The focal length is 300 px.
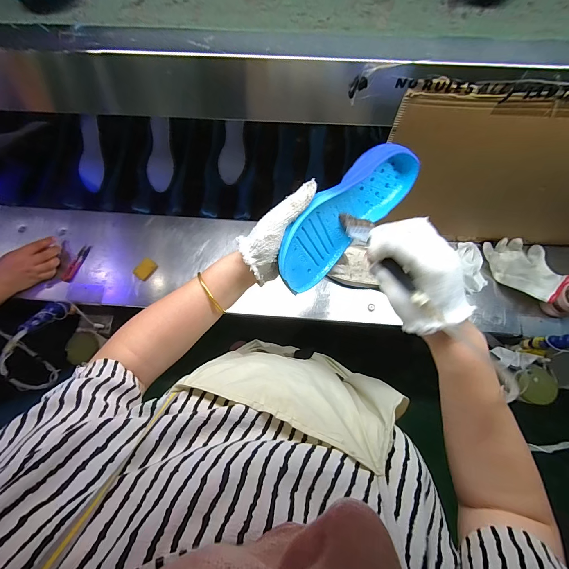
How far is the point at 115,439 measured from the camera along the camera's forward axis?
0.22 metres

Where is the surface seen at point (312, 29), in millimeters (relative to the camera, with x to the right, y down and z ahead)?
(33, -304, 354)

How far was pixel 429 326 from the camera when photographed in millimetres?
286

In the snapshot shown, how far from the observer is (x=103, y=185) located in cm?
84.5

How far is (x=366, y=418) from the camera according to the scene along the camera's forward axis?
277mm

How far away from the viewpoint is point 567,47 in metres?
0.34

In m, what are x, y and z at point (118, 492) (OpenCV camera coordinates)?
(-0.104, 0.130, 0.187)

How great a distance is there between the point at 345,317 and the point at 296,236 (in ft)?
2.08

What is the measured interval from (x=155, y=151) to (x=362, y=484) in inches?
35.61

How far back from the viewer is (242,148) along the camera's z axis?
830mm

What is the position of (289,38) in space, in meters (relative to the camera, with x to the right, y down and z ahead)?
(0.005, -0.286, 0.345)

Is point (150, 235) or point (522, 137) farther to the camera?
point (150, 235)

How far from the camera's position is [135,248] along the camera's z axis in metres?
0.76

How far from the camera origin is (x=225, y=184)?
33.31 inches

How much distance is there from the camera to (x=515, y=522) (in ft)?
0.87

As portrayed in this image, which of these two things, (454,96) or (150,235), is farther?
(150,235)

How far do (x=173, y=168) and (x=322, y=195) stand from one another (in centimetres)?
64.4

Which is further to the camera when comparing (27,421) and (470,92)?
(470,92)

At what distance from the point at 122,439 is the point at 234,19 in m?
0.47

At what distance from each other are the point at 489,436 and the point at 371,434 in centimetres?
12.9

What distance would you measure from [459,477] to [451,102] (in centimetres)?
43.1

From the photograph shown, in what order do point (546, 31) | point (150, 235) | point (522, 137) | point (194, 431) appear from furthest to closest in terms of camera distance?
point (150, 235) > point (522, 137) > point (546, 31) > point (194, 431)

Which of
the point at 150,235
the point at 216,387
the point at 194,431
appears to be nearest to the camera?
the point at 194,431
